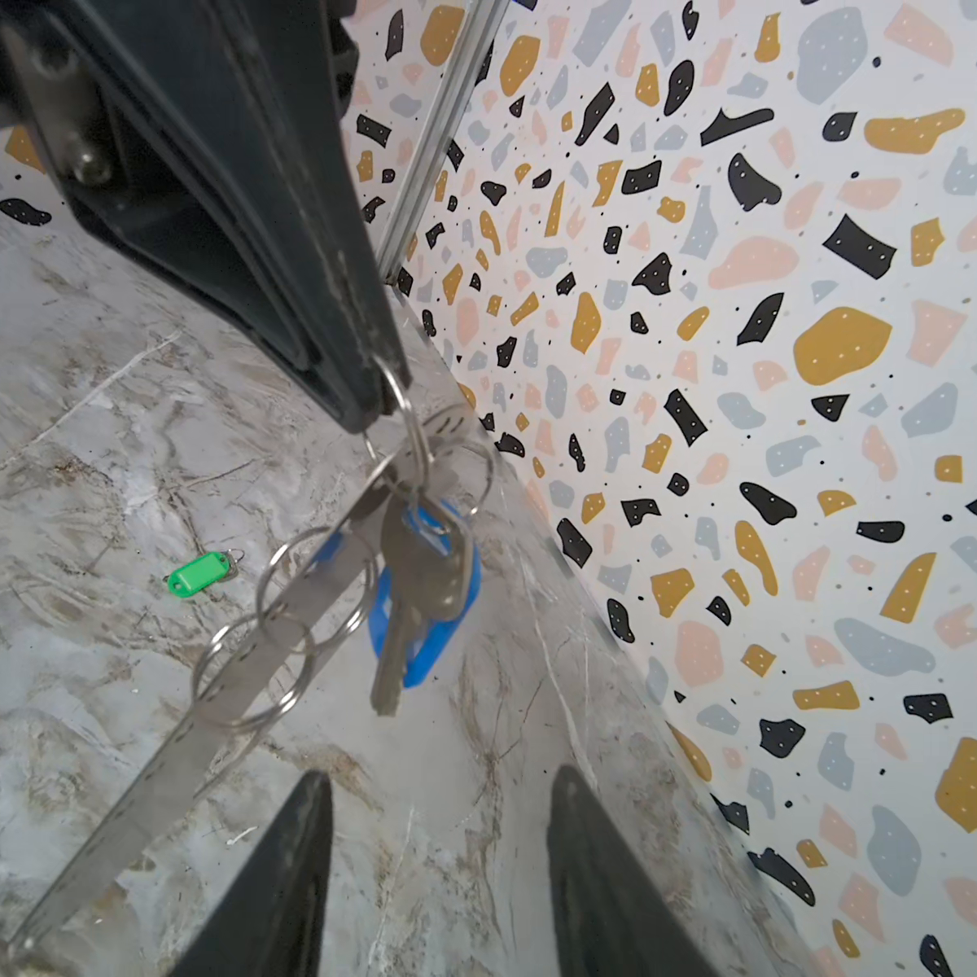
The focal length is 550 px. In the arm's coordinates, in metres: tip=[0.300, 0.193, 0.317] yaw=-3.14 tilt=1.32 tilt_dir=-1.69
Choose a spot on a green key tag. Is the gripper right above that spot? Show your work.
Green key tag: at (199, 575)
Spot straight below the gripper: below the image
Error right in the image ≈ -0.058 m
Error up in the image ≈ 0.233 m
Image right, in the arm's axes = (cos(yaw), sin(yaw)) = (cos(-3.14), sin(-3.14)) = (-1.000, -0.002)
Image up, in the arm's axes = (-sin(yaw), cos(yaw)) = (0.002, -1.000)
Move = error right · image right + error up · image up = -0.058 · (-1.000, -0.002) + 0.233 · (0.002, -1.000) = (0.058, -0.233) m
Target = tip + move = (0.300, 0.193) + (0.058, -0.233) = (0.358, -0.040) m
Length of the move = √(0.058² + (-0.233)²) = 0.240 m
Lined up (within 0.02 m)? 0.240 ≥ 0.02, so no
